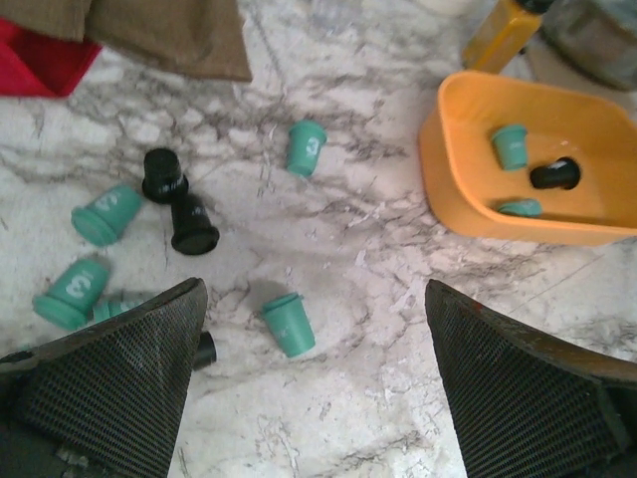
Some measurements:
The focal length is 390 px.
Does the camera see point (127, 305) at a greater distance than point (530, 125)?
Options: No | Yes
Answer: No
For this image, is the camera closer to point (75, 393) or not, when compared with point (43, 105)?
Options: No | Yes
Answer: Yes
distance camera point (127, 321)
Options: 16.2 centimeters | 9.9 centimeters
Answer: 9.9 centimeters
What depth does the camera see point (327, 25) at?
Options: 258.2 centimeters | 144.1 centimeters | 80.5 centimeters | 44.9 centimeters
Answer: 44.9 centimeters
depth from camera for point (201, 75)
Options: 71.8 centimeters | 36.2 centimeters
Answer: 36.2 centimeters
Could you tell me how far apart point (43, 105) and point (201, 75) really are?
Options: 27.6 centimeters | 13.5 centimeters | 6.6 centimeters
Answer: 13.5 centimeters
